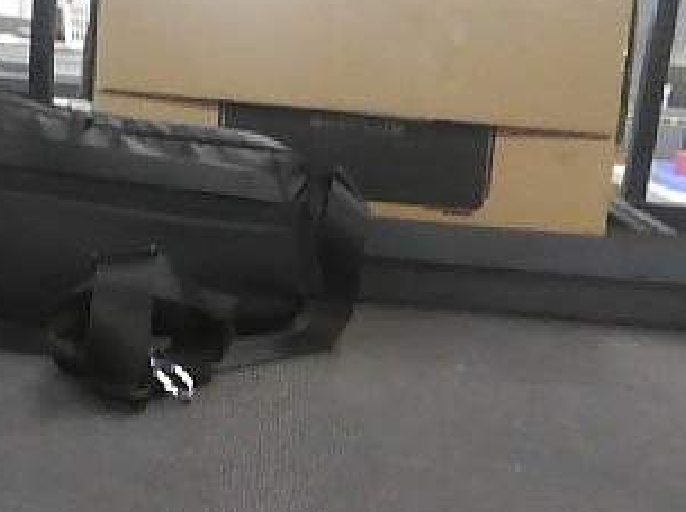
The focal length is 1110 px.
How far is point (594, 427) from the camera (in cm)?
70.9
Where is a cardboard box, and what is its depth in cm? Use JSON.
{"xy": [444, 77], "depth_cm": 93.7}
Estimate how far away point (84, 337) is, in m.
0.693
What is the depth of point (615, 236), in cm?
94.2
